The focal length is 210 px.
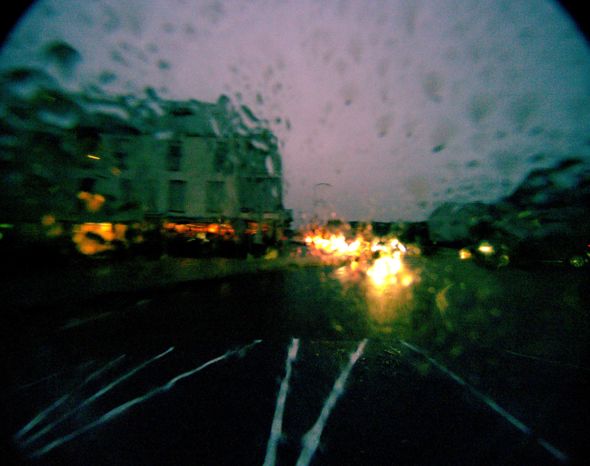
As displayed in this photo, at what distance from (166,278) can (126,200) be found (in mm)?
12177

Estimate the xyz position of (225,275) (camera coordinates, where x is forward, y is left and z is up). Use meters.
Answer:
(8.16, 2.80, -1.59)

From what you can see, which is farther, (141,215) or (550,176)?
(550,176)

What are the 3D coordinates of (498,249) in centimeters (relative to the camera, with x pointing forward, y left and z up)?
(978, -953, -69)

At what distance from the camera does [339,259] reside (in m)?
14.0

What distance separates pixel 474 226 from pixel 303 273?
46.9 m

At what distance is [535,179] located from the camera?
31083mm

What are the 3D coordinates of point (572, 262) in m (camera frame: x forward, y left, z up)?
(9.07, -12.09, -1.17)

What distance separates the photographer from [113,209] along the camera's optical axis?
15567mm

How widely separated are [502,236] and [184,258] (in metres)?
57.1

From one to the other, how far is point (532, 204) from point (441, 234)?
57.7 feet

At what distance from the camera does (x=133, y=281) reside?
7.18 m

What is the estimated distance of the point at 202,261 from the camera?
1249 cm

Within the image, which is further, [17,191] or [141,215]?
[17,191]

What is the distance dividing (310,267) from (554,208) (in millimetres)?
40503

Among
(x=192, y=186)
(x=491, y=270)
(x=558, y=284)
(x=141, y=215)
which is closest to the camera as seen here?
(x=558, y=284)

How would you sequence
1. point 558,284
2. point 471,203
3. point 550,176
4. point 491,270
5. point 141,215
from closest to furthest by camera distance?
point 558,284
point 491,270
point 141,215
point 550,176
point 471,203

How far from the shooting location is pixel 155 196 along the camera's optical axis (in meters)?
15.8

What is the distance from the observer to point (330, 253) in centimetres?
1918

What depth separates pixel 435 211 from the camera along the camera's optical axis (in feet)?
161

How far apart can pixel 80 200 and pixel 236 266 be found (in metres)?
14.9

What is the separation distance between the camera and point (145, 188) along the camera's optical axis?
51.5 feet

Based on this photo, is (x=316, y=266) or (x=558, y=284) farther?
(x=316, y=266)
